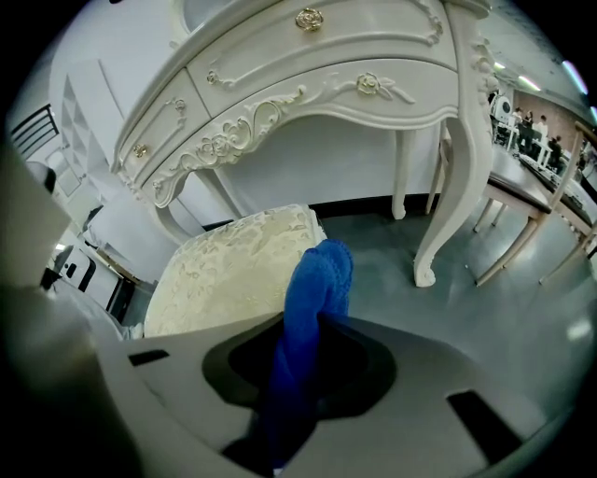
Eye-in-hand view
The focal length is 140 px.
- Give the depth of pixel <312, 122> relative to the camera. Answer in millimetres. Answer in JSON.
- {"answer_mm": 470}
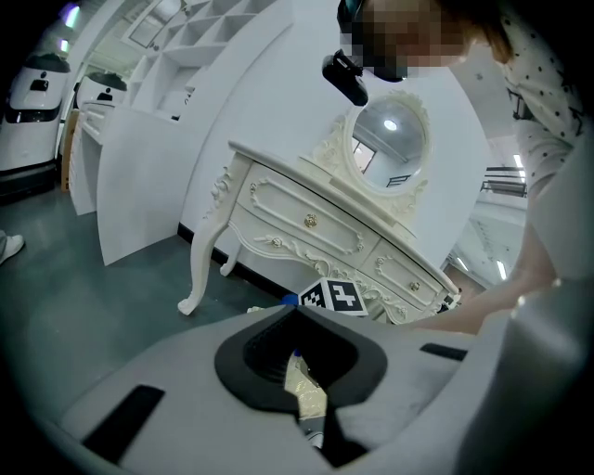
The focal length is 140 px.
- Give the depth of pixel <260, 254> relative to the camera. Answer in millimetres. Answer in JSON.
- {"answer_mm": 382}
